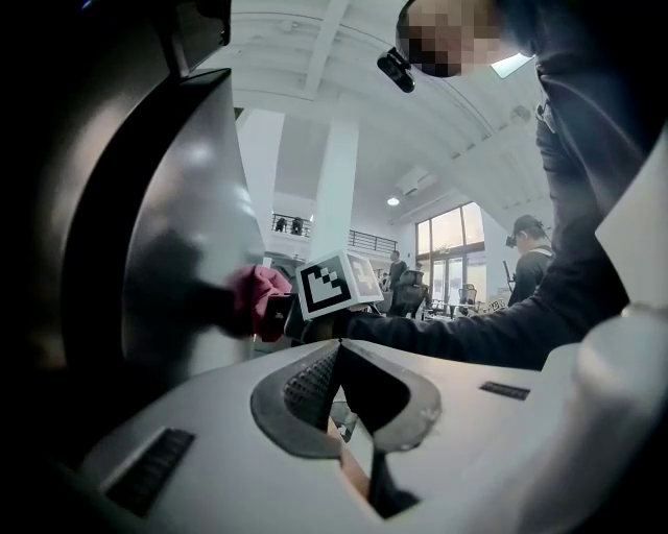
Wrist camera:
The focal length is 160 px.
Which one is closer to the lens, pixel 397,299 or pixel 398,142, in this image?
pixel 398,142
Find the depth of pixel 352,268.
0.18 m
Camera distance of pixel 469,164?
1.43 m
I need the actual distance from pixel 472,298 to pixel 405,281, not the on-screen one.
3.19 m
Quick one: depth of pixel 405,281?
1.78 m
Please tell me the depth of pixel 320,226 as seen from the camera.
0.89 m
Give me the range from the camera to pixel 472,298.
3.30 m
